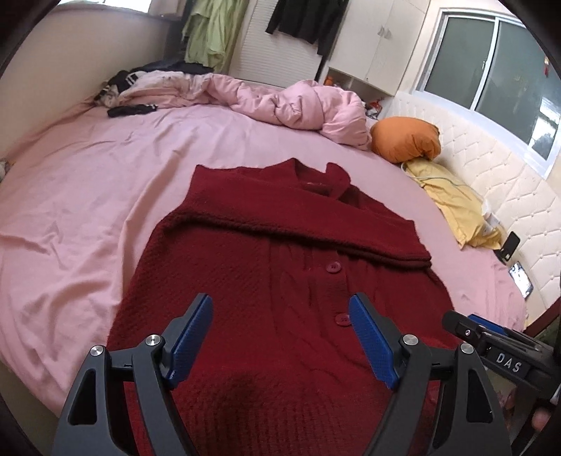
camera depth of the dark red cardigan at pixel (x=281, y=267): 29.5 cm
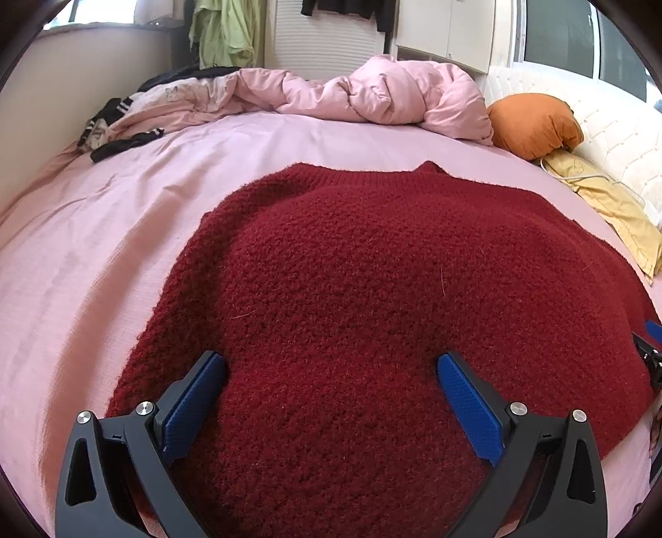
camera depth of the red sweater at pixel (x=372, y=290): 11.7 cm
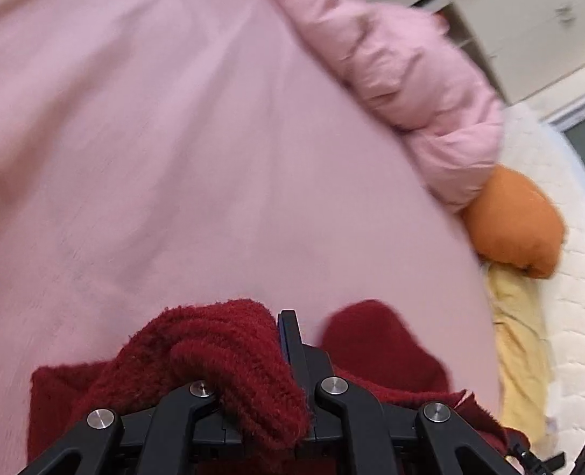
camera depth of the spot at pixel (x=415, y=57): 50.4 cm
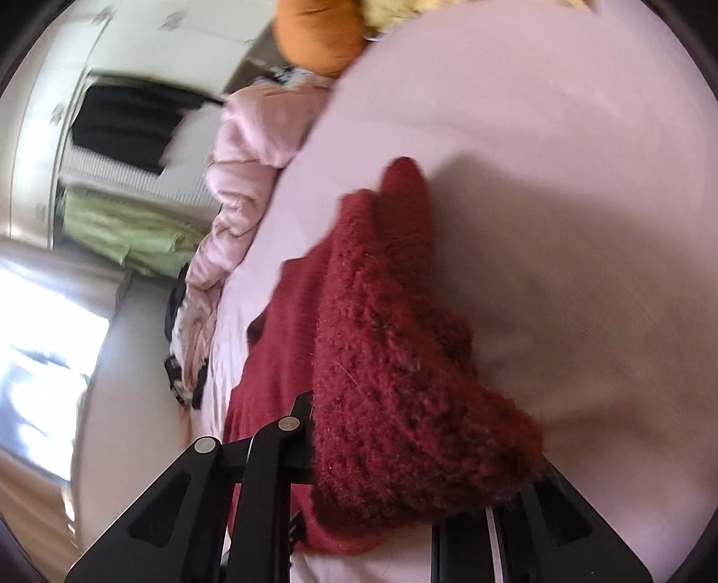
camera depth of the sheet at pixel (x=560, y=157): 10.2 cm
